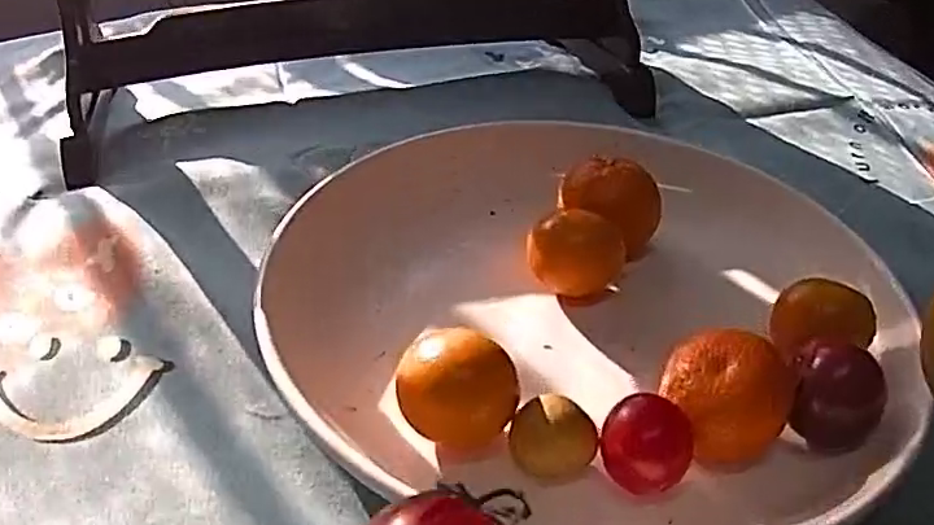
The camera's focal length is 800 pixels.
In the image, should the white oval plate at 414,240 move up or down to reach the yellow fruit at 457,386?
Answer: Down.
In the robot's view, is the yellow fruit at 457,386 narrower than 90mm? (Y/N)
Answer: Y.
